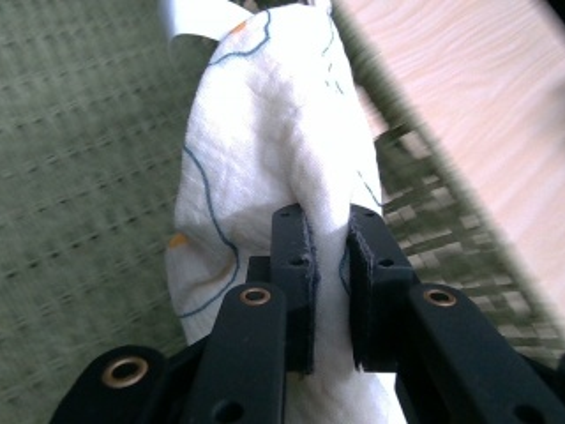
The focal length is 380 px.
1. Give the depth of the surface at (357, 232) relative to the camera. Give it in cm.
9.0 cm
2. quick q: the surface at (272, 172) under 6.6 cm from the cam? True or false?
false
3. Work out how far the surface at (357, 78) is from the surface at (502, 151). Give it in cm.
27.4 cm
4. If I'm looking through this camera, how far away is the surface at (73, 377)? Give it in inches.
7.3 in
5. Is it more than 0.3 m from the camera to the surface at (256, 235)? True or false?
false
